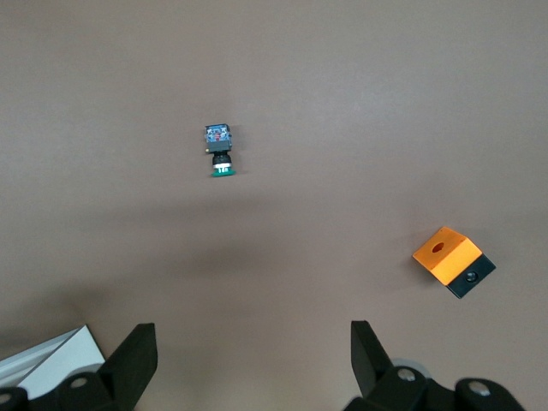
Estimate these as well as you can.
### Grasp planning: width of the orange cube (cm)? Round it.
10 centimetres

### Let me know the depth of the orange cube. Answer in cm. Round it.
48 centimetres

